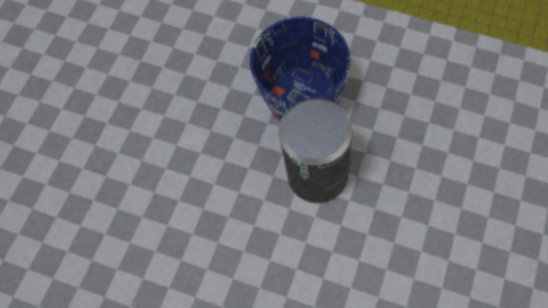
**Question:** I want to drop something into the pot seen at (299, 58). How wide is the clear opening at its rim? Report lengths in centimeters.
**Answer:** 10 cm

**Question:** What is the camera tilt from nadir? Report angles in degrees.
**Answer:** 23°

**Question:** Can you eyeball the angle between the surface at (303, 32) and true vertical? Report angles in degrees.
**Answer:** 6°

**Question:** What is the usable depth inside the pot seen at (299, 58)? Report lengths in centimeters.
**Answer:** 8 cm

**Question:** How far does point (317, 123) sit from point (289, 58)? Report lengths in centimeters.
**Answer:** 17 cm

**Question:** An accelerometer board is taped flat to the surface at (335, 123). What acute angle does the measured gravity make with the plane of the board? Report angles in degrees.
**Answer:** 90°

